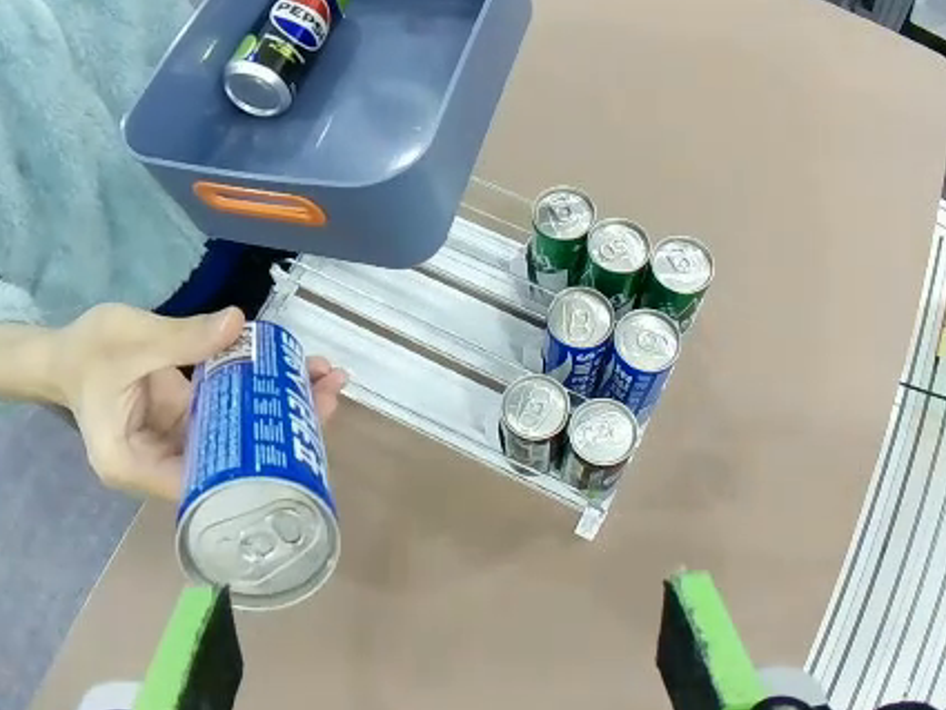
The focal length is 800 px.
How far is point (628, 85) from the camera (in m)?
0.860
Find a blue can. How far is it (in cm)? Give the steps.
Position in the image: (648, 337)
Endpoints: (613, 350), (669, 376)
Apparent span = sqrt((669 - 613)^2 + (376 - 350)^2) = 62 px
Actual span ≈ 4.7 cm
Distance from the camera = focal length * actual span / apparent span = 800 * 4.7 / 62 = 60.6 cm
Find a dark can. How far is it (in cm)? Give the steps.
Position in the image: (604, 432)
Endpoints: (569, 432), (627, 461)
Apparent span = sqrt((627 - 569)^2 + (461 - 432)^2) = 65 px
Actual span ≈ 4.8 cm
Distance from the camera = focal length * actual span / apparent span = 800 * 4.8 / 65 = 59.1 cm
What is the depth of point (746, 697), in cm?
10.4
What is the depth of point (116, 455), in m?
0.354
